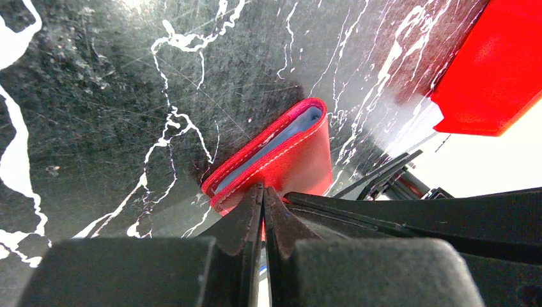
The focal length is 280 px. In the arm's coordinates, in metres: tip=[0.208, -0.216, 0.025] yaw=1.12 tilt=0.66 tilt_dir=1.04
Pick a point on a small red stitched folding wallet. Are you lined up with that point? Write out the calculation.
Small red stitched folding wallet: at (283, 161)
Going straight down, the gripper lands at: (246, 171)
Offset right in the picture ≈ 0.014 m
Offset up in the picture ≈ 0.015 m
Picture right, in the arm's axes = (cos(yaw), sin(yaw)) = (cos(1.12), sin(1.12)) = (0.436, 0.900)
Picture up, in the arm's axes = (-sin(yaw), cos(yaw)) = (-0.900, 0.436)
Move = offset right · picture right + offset up · picture up = 0.014 · (0.436, 0.900) + 0.015 · (-0.900, 0.436) = (-0.007, 0.019) m
New position = tip + move = (0.208, -0.216) + (-0.007, 0.019) = (0.201, -0.197) m
Distance to move = √((-0.007)² + 0.019²) = 0.02025 m
Lined up (within 0.02 m)? 0.02025 ≥ 0.02, so no
